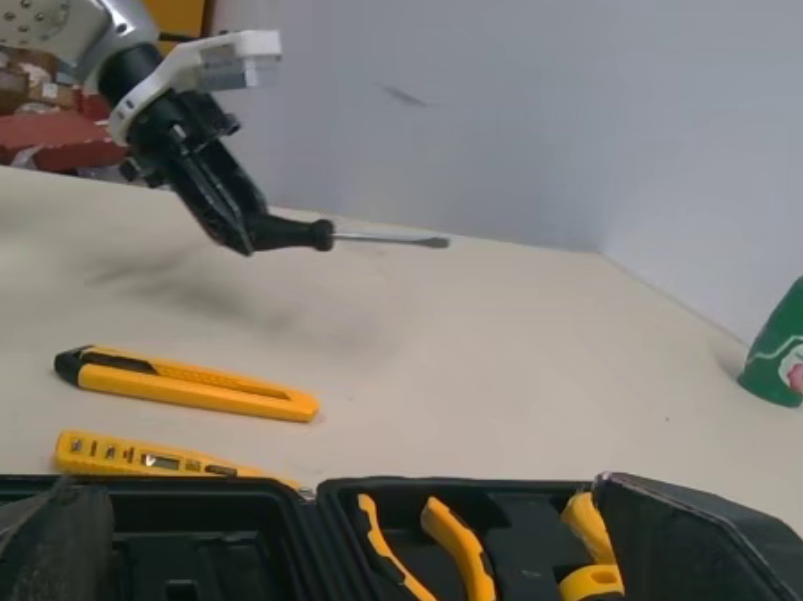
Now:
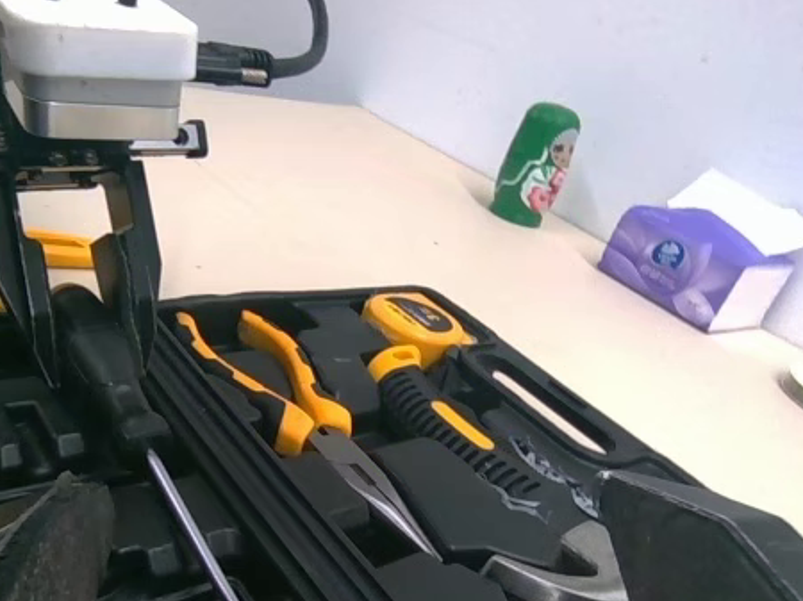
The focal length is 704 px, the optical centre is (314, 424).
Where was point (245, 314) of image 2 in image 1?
[431, 502]
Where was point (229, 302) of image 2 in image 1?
[417, 486]
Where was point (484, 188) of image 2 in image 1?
[735, 356]
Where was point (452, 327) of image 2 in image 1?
hidden
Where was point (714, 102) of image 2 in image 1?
out of view
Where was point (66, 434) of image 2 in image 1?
out of view
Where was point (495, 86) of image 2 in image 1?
[757, 246]
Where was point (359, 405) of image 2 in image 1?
out of view
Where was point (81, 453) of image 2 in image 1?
out of view
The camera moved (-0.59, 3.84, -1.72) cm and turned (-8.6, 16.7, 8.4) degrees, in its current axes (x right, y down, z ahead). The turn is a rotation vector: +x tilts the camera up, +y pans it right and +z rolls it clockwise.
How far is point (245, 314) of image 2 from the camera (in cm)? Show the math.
Same point in image 1: (431, 502)
Lens distortion: small
Corrected for the turn = (431, 502) rotated by (8.6, -16.7, -8.4) degrees = (227, 393)
Parallax in y = 393 - 314 = 79 px
Pixels from centre = 393 - 424 = -31 px
Depth = (focal length × move down - pixels from centre × move ahead) / parallax = (704 × 3.84 - (-31) × (-1.72)) / 79 = (2703.36 - 53.32) / 79 = 2650.04 / 79 = 33.5 cm
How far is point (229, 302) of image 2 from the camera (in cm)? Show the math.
Same point in image 1: (417, 486)
Lens distortion: small
Corrected for the turn = (417, 486) rotated by (8.6, -16.7, -8.4) degrees = (211, 379)
Parallax in y = 379 - 302 = 77 px
Pixels from centre = 379 - 424 = -45 px
Depth = (focal length × move down - pixels from centre × move ahead) / parallax = (704 × 3.84 - (-45) × (-1.72)) / 77 = (2703.36 - 77.4) / 77 = 2625.96 / 77 = 34.1 cm
